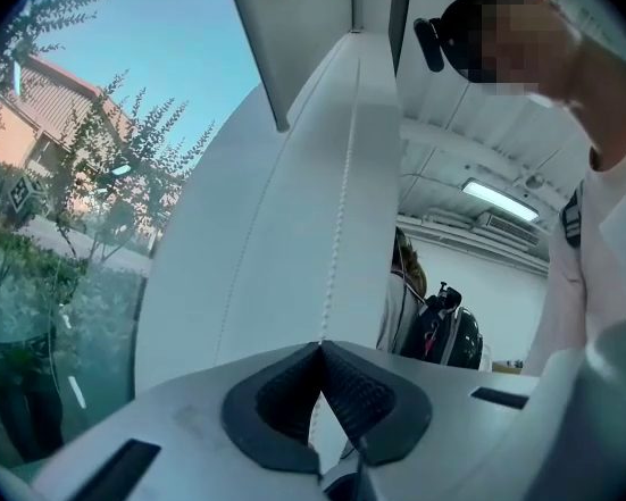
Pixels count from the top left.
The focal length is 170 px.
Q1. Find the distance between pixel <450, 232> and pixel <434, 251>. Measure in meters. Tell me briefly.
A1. 0.43 m or so.

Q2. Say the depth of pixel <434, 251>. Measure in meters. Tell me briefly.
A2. 2.35 m from the camera.

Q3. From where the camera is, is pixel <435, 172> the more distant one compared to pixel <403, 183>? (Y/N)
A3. N

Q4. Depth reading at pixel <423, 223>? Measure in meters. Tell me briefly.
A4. About 2.10 m.

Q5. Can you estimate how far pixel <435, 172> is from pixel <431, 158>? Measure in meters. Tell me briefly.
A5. ~0.21 m

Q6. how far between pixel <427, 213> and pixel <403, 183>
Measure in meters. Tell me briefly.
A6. I get 0.67 m.

